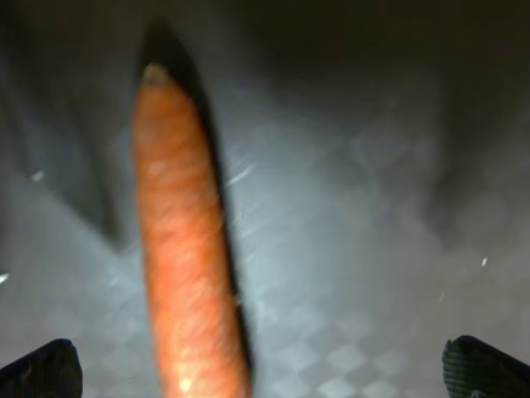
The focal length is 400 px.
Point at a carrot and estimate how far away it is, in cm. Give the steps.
Location: (198, 348)
Edge pixels: (145, 260), (225, 246)
Apparent size = sqrt((225 - 145)**2 + (260 - 246)**2) = 81 px
Real size ~ 2.0 cm
Depth = focal length * real size / apparent size = 400 * 2.0 / 81 = 9.9 cm
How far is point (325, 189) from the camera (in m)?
0.107
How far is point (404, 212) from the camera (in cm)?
11.1
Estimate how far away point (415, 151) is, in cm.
10.2
